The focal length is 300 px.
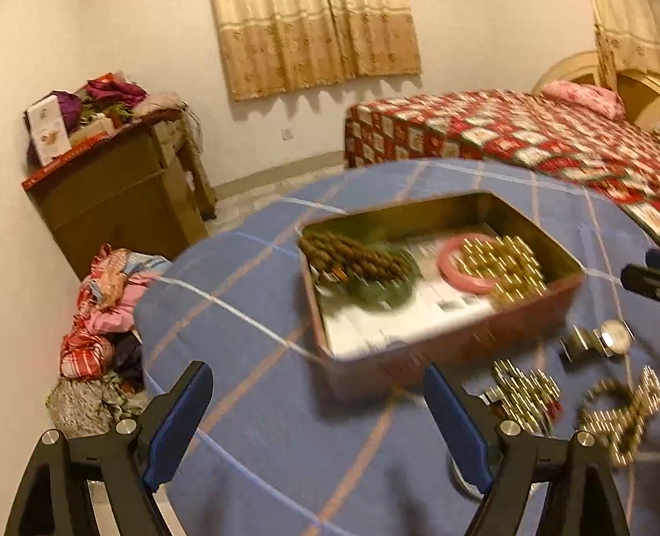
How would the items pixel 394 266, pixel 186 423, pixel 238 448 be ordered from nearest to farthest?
pixel 186 423, pixel 238 448, pixel 394 266

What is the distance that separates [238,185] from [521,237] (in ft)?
7.297

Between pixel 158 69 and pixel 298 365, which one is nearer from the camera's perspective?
pixel 298 365

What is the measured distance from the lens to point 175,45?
1.418m

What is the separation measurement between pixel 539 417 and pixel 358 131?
4.627ft

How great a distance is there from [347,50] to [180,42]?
3.922 ft

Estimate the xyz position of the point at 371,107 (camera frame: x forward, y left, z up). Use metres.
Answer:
(1.137, -0.180, 0.684)

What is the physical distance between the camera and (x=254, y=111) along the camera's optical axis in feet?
6.301

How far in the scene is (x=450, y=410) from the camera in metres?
0.080

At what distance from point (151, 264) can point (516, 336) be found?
45.35 inches

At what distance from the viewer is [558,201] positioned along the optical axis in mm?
313

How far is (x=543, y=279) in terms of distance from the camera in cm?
21.1

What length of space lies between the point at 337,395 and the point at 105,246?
1.107 metres

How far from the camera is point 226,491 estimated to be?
0.398ft

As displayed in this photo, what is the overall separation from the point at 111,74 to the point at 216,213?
4.044 ft

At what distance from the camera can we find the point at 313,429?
156 millimetres

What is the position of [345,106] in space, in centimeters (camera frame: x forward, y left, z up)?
(210.6, -13.5, 126.9)

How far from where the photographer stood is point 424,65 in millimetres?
2018

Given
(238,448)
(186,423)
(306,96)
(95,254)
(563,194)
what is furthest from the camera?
(306,96)

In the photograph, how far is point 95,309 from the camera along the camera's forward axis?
79.7 centimetres

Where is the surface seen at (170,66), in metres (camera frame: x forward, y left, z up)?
(1.496, 1.069, 1.417)

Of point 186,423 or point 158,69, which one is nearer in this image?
point 186,423

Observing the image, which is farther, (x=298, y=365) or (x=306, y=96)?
(x=306, y=96)
